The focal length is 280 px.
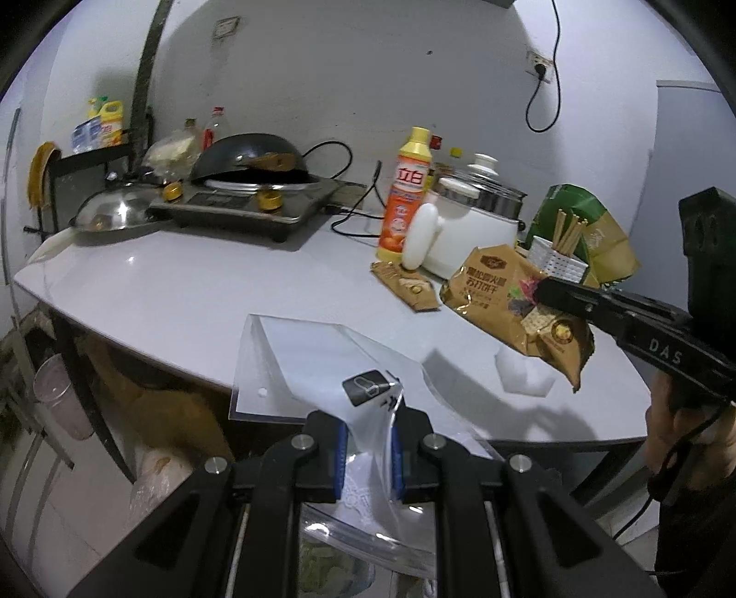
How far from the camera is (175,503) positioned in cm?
4.8

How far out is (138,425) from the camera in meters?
0.614

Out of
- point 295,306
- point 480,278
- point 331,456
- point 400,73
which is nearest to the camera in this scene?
point 331,456

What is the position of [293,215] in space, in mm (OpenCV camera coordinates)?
(-108, -153, 409)

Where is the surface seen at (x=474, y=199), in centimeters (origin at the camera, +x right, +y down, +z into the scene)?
(16.3, -16.8, 36.7)

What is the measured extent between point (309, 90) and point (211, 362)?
791mm

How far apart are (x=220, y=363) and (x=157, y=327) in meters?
0.096

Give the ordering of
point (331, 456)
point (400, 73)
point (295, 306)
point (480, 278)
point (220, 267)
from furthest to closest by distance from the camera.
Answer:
point (400, 73), point (220, 267), point (295, 306), point (480, 278), point (331, 456)

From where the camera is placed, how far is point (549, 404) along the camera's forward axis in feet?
0.836

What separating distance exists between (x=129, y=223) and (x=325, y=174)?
0.552m

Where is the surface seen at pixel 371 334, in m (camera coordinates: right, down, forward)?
(0.009, 0.022, 0.306)

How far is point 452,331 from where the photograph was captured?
33.9cm

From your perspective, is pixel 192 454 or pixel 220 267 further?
pixel 192 454

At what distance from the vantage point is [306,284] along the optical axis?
0.367 m

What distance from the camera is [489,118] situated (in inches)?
23.36

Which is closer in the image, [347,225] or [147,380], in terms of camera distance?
[147,380]

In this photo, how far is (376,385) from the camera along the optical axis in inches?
4.12

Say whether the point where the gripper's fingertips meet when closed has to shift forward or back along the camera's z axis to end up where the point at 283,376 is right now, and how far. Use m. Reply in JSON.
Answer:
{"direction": "back", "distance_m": 0.030}

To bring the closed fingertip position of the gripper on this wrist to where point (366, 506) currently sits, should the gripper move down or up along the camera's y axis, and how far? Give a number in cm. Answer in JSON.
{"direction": "down", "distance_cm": 3.4}

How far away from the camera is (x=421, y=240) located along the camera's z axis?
389 millimetres

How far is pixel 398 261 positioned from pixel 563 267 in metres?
0.304

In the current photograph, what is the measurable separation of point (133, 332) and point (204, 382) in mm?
113

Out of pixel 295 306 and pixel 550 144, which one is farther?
pixel 550 144

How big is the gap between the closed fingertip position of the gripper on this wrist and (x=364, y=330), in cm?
17.7

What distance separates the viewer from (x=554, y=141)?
578 mm

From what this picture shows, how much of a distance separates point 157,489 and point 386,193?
3.292 ft

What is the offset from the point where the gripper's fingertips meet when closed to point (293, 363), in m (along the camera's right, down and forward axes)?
(-0.027, -0.016, -0.023)
